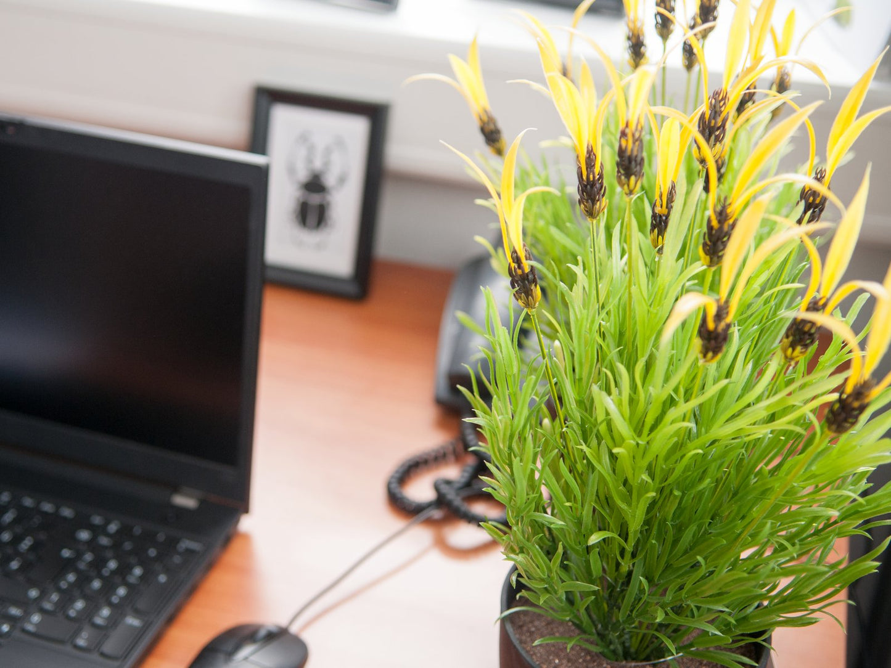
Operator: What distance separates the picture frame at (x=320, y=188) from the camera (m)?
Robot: 1.103 meters
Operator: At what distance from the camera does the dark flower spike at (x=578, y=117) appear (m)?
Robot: 0.577 meters
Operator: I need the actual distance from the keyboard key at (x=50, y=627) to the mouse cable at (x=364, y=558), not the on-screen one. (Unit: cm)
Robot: 20.5 centimeters
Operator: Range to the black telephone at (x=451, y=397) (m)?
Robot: 0.964 meters
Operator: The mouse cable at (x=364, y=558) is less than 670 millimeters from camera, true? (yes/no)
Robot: No
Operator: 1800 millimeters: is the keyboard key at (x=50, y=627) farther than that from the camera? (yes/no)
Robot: No
